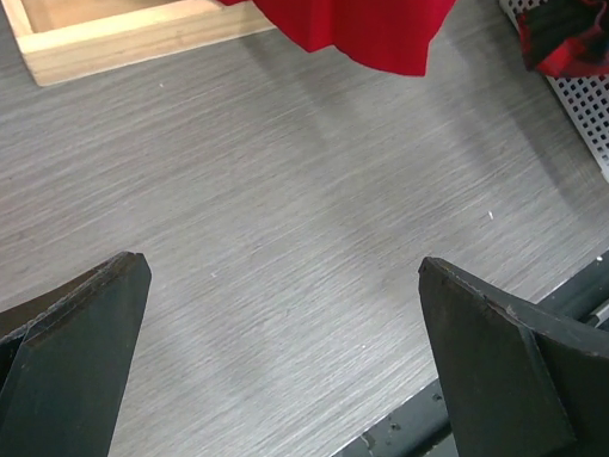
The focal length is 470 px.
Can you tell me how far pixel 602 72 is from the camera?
1.381ft

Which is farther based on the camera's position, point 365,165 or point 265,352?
point 365,165

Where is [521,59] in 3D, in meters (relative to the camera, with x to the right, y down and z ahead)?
(0.256, -0.201, 0.549)

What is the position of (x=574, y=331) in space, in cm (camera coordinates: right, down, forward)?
(5.0, 1.9, 8.8)

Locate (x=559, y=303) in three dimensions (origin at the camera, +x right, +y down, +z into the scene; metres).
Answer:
(0.258, 0.076, 0.481)

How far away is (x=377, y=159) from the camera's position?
0.464 metres

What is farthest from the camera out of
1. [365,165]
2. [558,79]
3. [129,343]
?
[558,79]

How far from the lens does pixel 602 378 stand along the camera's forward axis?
0.215 feet

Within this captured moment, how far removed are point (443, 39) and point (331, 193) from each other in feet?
0.791

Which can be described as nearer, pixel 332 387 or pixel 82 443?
pixel 82 443

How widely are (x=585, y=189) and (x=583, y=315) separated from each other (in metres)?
0.139

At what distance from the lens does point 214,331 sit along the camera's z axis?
0.383 metres

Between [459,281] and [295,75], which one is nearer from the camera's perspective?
[459,281]

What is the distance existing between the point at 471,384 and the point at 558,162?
48.9cm

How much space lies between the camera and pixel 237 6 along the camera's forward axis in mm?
413

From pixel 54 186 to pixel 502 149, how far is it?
44.2 cm

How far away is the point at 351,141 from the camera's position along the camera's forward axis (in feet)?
1.515

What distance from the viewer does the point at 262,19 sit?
44.9 cm

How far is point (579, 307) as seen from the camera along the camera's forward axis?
0.491 meters

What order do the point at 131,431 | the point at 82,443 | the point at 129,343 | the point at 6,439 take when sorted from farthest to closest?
the point at 131,431, the point at 129,343, the point at 82,443, the point at 6,439

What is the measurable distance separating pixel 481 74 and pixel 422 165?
0.147m

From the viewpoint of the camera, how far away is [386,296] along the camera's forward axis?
42.9cm

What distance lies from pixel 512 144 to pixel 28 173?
1.567 ft
